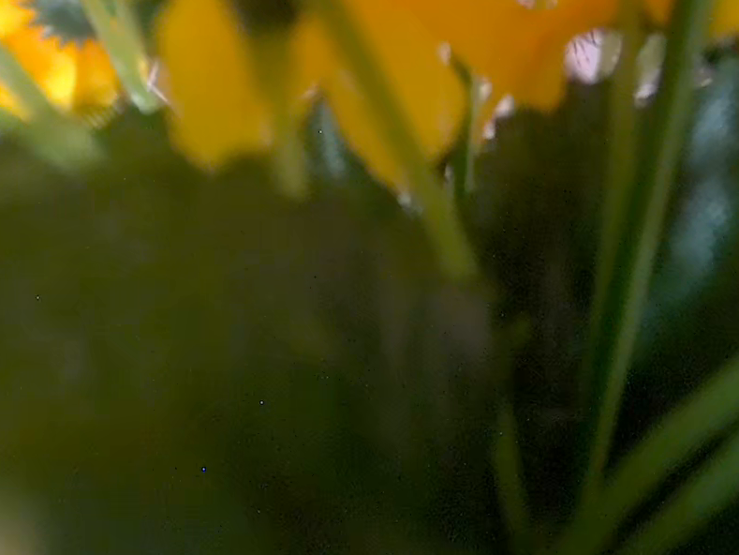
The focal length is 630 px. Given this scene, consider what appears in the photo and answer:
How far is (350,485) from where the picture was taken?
68 millimetres

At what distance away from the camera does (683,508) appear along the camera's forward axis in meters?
0.069

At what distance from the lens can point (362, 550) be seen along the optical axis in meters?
0.066

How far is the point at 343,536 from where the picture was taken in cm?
6.6

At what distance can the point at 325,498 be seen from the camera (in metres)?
0.067
